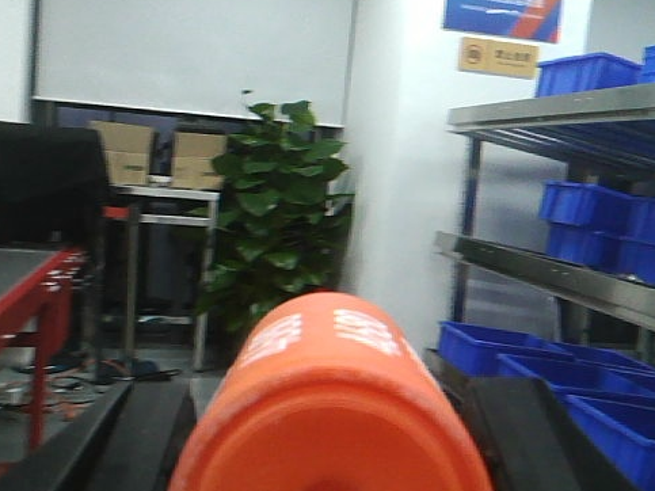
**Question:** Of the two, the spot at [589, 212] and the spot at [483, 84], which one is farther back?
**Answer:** I think the spot at [483, 84].

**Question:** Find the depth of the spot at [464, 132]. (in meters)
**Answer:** I'd estimate 2.88 m.

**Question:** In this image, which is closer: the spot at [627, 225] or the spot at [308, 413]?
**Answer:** The nearer one is the spot at [308, 413].

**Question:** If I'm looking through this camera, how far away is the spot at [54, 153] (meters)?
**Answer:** Roughly 2.86 m from the viewpoint.

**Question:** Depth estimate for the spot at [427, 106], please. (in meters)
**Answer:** Maybe 3.37 m.

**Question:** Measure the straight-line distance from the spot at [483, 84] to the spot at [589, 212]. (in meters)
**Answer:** Roughly 1.30 m.

